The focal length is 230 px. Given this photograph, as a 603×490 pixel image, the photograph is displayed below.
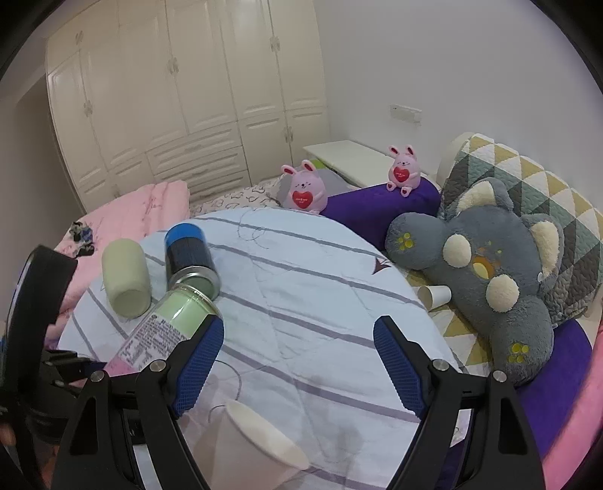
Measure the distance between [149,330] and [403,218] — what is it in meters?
0.679

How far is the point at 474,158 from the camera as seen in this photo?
0.548 meters

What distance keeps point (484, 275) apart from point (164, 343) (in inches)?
25.27

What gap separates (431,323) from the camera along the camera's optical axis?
8.31 inches

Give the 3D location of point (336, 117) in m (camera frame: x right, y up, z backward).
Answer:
(0.317, 1.156, -1.627)

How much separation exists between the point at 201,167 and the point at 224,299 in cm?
174.3

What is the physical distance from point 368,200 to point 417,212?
0.178 meters

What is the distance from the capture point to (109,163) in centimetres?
130.7

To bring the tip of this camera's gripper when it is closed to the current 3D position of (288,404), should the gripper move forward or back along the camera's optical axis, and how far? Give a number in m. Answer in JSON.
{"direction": "forward", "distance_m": 0.037}

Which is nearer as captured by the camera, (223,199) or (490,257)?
(490,257)

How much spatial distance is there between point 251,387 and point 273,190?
1.266m

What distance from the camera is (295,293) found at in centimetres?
25.8

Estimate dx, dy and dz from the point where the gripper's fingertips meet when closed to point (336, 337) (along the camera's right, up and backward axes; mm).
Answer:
(36, -39, -81)

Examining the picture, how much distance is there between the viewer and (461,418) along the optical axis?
14.8 cm

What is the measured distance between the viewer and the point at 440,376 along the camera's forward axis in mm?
64

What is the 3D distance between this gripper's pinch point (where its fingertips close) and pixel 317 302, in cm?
11.8

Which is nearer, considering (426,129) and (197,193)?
(426,129)

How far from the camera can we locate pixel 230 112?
58.21 inches

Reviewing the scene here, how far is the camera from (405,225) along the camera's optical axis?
63.1 centimetres

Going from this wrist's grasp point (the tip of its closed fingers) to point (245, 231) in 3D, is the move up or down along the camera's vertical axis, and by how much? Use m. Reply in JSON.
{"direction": "up", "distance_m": 0.080}

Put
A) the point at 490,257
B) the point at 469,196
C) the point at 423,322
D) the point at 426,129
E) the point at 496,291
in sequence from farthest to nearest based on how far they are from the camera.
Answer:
the point at 426,129 → the point at 469,196 → the point at 490,257 → the point at 496,291 → the point at 423,322

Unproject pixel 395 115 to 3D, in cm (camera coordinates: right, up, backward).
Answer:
(54.7, 80.5, -103.8)

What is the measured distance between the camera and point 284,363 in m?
0.196

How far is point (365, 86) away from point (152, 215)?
1.451 m

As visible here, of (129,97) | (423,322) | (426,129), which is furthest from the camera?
(129,97)

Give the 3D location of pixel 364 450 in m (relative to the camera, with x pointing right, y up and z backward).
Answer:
(0.051, -0.145, -0.126)
